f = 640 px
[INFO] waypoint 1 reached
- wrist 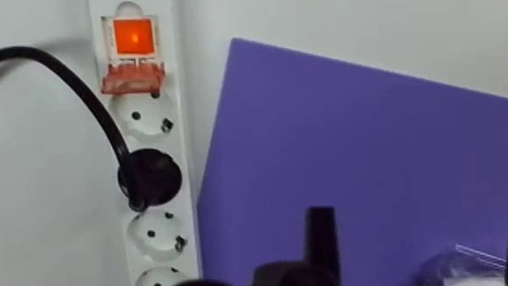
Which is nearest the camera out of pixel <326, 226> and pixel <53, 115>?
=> I'd say pixel <326, 226>.
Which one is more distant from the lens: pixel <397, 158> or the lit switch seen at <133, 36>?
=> That would be pixel <397, 158>.
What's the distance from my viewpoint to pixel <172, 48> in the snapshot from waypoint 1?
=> 386 mm.
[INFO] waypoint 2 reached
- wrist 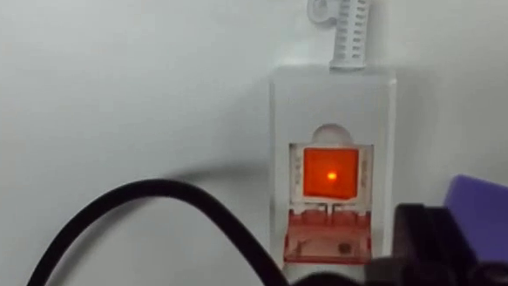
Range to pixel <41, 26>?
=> Depth: 288 mm.
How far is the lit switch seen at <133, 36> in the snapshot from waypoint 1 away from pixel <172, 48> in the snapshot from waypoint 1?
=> About 23 mm.
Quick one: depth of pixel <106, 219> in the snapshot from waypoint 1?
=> Looks like 465 mm.
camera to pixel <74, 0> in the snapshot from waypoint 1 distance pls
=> Pixel <74, 0> in the snapshot from waypoint 1 sits about 414 mm away.
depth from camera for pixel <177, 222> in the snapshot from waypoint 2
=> Looks like 301 mm.
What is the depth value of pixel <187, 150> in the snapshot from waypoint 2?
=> Close to 293 mm.
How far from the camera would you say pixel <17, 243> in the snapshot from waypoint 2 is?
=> About 312 mm.
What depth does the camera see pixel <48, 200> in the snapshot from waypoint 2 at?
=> Around 305 mm.
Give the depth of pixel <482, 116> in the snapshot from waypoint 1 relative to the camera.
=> It's 451 mm away.
